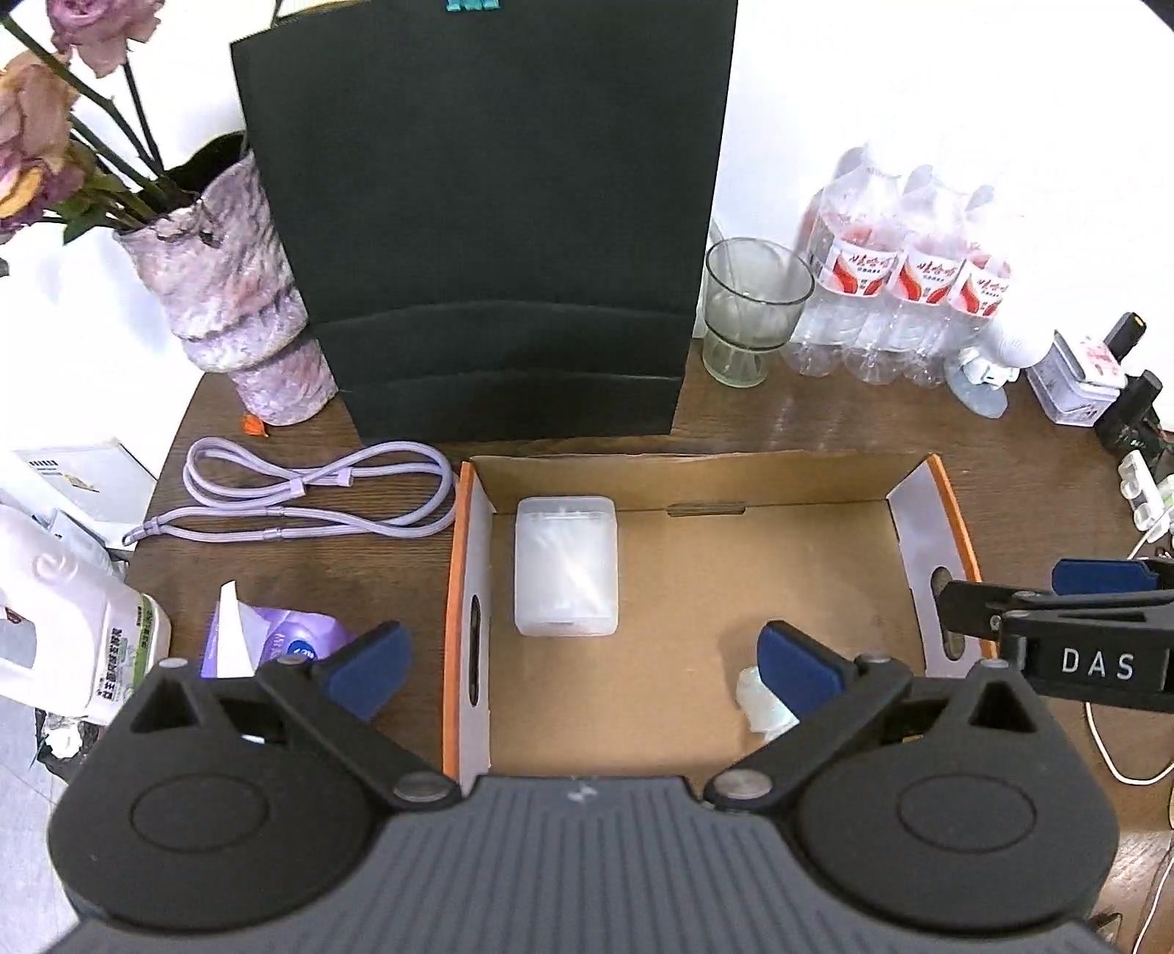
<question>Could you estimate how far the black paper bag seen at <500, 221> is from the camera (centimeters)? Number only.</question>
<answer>27.5</answer>
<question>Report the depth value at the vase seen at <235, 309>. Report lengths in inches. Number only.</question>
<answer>12.1</answer>
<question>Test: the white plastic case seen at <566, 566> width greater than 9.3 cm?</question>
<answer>no</answer>
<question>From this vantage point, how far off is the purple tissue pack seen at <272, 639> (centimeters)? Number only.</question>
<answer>27.4</answer>
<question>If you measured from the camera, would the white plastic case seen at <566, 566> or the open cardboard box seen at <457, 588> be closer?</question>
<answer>open cardboard box</answer>
